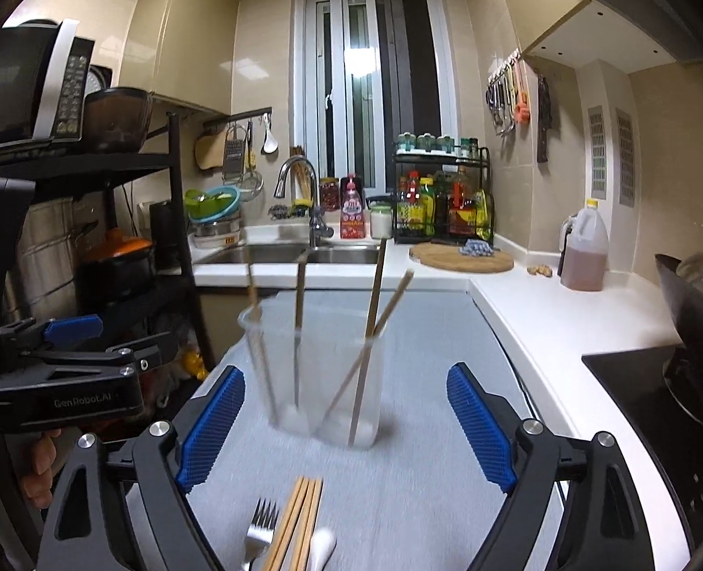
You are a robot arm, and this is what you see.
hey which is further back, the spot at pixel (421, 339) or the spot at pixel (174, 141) The spot at pixel (174, 141)
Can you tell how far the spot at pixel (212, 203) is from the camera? Approx. 1.073 m
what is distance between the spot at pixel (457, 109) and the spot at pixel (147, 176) Approx. 1.364 m
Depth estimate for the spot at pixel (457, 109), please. Approx. 1.073 m
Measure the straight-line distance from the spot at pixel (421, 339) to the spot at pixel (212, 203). Approx. 0.998 m
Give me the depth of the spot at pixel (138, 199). Approx. 0.874 m
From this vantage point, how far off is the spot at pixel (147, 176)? Approx. 0.905 m
